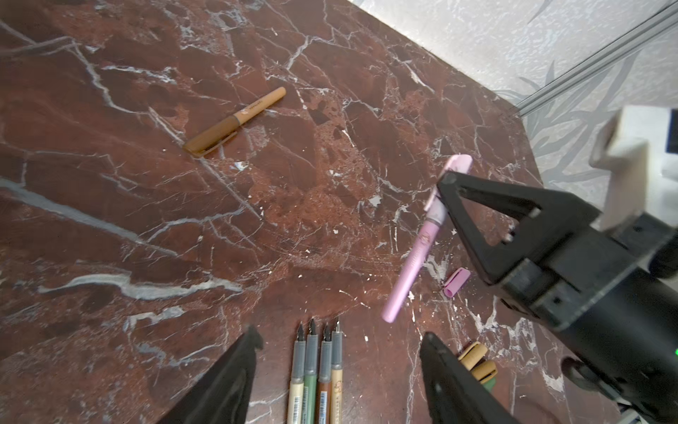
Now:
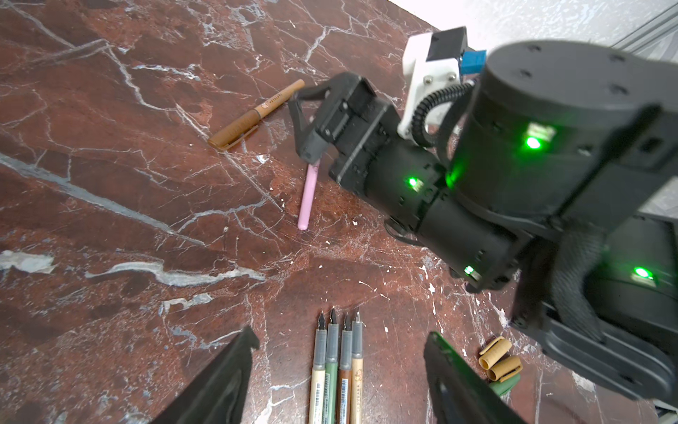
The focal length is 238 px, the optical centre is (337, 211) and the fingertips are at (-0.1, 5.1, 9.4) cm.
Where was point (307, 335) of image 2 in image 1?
[285, 347]
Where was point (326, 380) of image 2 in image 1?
[304, 393]
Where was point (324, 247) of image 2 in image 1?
[304, 256]
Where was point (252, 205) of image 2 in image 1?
[229, 213]
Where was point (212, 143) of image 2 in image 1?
[188, 149]
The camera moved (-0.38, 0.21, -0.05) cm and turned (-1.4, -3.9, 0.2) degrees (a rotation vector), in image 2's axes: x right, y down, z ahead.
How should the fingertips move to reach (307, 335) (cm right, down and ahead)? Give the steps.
Match in image 1: (285, 347)
Lens distortion: small
Without the rotation = (285, 347) rotated by (1.4, 3.9, -0.2) degrees = (303, 338)
Disparity in x = 303 - 307 = -4 px, too small to triangulate
Estimated depth ≈ 22.6 cm
Right of the camera ≈ -2.9 cm
Down from the camera ≈ 11.0 cm
Offset = (right, down, depth) - fingertips = (-2.9, 11.0, 22.6) - (-0.1, 5.1, 9.4) = (-2.8, 5.9, 13.2) cm
Would the fingertips close on that exact spot? no
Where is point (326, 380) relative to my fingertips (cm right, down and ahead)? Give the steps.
Match in image 1: (304, 393)
Lens distortion: small
Without the rotation = (304, 393) rotated by (1.4, 3.9, -0.2) degrees = (321, 383)
Disparity in x = 321 - 326 = -5 px, too small to triangulate
Estimated depth ≈ 21.4 cm
Right of the camera ≈ -1.0 cm
Down from the camera ≈ 14.3 cm
Offset = (right, down, depth) - fingertips = (-1.0, 14.3, 21.4) - (-0.1, 5.1, 9.4) = (-0.9, 9.2, 12.0) cm
Would the fingertips close on that exact spot? no
